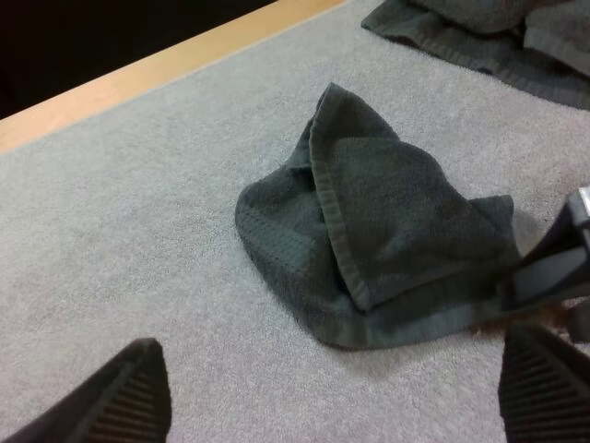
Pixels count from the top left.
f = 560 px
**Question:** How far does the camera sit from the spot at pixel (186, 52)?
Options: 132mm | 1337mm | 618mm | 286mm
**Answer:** 618mm

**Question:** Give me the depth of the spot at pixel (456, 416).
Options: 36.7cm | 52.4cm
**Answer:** 36.7cm

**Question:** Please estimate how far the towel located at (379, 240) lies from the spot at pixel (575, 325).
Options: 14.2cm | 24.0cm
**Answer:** 14.2cm

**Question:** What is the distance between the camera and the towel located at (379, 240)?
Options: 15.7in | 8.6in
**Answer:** 15.7in

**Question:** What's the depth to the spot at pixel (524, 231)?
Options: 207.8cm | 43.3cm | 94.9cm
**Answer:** 43.3cm

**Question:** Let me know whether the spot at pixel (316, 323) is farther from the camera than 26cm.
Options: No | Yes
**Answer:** Yes

